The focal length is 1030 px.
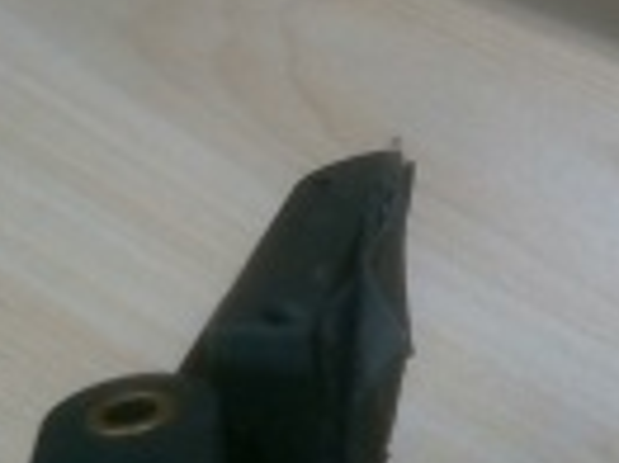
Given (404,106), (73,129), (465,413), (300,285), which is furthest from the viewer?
(73,129)

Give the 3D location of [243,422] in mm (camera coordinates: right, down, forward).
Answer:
(-4, 13, 74)

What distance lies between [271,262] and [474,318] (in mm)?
88

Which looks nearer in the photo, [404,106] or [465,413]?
[465,413]

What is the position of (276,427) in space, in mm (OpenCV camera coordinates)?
(-2, 13, 74)

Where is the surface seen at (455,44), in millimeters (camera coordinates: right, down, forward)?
(26, -34, 183)

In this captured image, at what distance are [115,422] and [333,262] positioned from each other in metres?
0.020

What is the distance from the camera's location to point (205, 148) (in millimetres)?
194

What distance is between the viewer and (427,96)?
0.181 meters

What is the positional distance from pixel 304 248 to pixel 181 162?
0.112 m

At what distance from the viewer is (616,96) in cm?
16.8

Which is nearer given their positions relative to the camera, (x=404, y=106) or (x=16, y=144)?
(x=404, y=106)

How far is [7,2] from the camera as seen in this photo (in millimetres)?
220

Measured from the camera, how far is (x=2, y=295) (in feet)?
0.649

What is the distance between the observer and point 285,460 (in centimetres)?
7.5

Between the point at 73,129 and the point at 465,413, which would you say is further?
the point at 73,129

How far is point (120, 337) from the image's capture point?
0.613 feet

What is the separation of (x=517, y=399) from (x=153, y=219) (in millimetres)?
73

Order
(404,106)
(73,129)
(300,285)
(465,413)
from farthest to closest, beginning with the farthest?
1. (73,129)
2. (404,106)
3. (465,413)
4. (300,285)

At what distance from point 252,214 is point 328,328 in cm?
11.2

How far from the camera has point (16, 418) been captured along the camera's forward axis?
0.619 ft

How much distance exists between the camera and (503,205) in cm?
17.0
